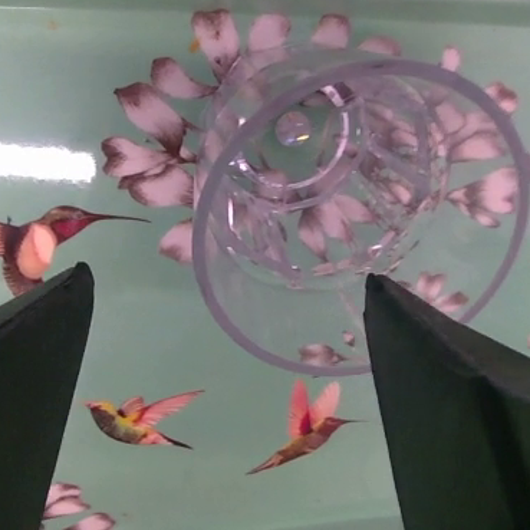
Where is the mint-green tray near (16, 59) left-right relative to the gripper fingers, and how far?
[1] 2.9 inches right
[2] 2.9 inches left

[2] 2.9 inches left

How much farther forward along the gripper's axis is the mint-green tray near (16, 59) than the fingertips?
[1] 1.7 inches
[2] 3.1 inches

[2] 3.1 inches

